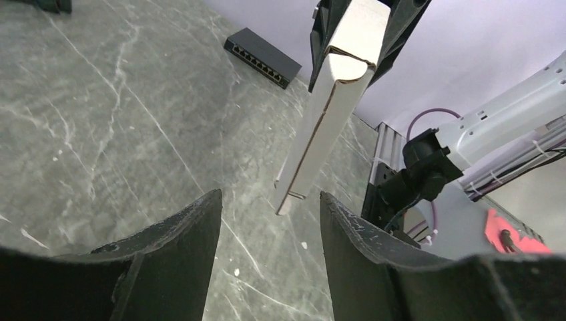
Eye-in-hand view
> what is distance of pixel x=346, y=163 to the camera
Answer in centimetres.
56.3 centimetres.
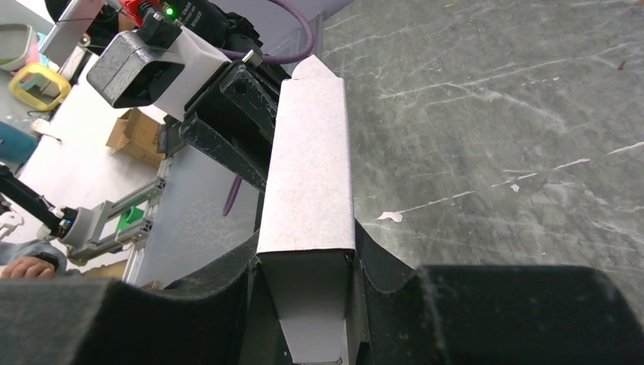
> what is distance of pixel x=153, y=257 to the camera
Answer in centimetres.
71.5 centimetres.
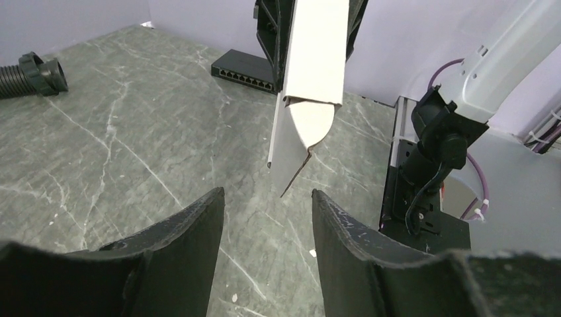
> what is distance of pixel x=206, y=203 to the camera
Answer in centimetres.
11.6 centimetres.
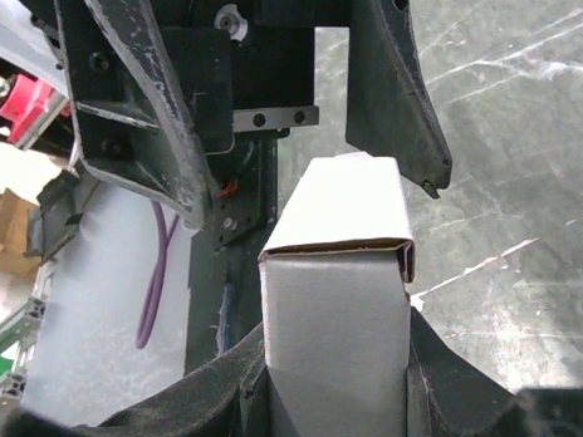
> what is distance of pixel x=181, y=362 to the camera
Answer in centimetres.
51.3 centimetres.
